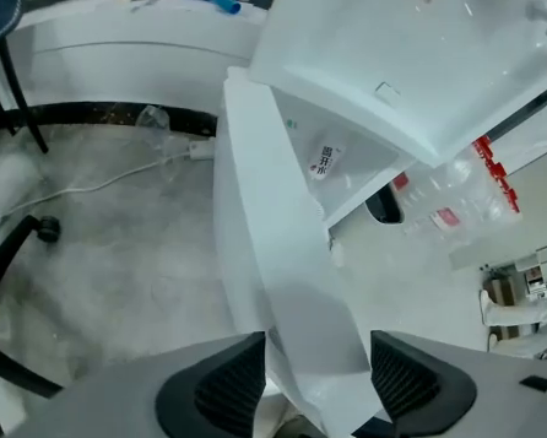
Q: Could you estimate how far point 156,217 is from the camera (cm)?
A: 46.6 cm.
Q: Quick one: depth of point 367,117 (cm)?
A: 17.3 cm.
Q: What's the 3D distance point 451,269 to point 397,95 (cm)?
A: 120.8 cm.
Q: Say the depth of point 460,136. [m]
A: 0.168 m.
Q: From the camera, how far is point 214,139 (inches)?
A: 23.5 in.
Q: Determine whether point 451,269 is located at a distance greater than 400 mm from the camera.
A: Yes.
